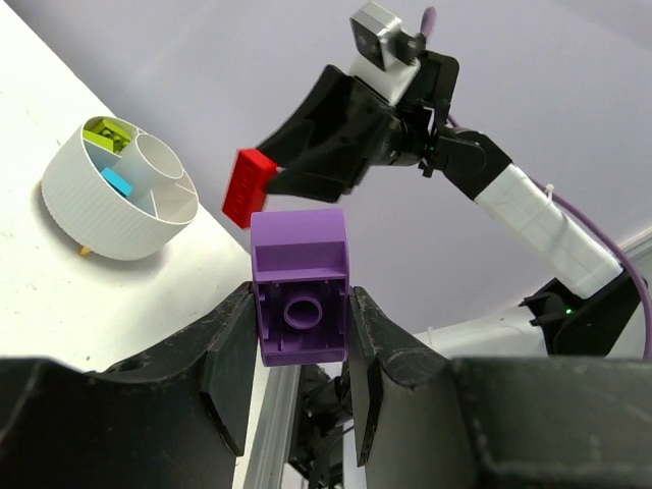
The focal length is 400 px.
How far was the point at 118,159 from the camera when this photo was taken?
0.412 m

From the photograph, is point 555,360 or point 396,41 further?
point 396,41

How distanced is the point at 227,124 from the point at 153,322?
0.390 m

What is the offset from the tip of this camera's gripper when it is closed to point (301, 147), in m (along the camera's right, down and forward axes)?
(-0.011, -0.112, 0.229)

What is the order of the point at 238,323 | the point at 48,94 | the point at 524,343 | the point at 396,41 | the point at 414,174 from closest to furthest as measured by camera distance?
the point at 238,323, the point at 396,41, the point at 524,343, the point at 48,94, the point at 414,174

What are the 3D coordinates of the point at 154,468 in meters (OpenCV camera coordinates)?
(-0.025, 0.033, 0.059)

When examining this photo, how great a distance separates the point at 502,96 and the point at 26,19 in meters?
0.778

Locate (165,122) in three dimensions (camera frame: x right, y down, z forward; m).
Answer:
(-0.269, -0.221, 0.700)

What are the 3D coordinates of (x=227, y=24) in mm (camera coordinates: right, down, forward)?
(-145, -357, 633)

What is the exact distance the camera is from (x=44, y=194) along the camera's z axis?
402mm

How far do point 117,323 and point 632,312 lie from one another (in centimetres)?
55.4

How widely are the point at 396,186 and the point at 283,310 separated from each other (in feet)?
2.064

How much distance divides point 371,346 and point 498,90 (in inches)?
26.81

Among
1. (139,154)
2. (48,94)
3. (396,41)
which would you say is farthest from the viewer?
(48,94)

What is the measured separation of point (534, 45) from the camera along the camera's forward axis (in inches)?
24.09

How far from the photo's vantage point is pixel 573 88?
632 mm

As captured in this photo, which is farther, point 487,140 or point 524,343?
point 524,343

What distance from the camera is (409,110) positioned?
0.417m

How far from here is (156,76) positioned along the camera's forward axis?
2.194 ft

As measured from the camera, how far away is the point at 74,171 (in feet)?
1.245

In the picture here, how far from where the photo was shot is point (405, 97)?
1.332 feet

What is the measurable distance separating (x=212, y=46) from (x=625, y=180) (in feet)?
2.426

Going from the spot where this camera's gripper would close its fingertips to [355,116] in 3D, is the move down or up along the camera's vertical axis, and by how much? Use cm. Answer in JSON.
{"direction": "up", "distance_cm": 12.9}

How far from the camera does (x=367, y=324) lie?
0.332ft

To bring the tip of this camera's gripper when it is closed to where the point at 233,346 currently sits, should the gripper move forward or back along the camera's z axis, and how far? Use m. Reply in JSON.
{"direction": "back", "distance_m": 0.053}

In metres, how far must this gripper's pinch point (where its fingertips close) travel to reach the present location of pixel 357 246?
0.647

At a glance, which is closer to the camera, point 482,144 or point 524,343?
point 482,144
